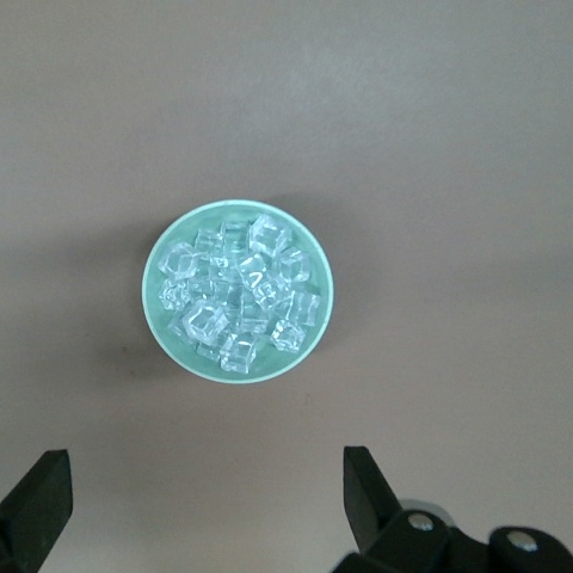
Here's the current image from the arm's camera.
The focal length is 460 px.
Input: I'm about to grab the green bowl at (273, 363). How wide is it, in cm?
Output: Around 13.2 cm
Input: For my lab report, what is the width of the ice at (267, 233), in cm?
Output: Around 2.7 cm
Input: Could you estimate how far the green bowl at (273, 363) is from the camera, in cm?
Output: Around 34.4 cm
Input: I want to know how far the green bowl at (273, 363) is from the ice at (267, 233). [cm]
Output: Around 9.7 cm
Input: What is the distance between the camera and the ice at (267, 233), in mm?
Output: Around 320 mm
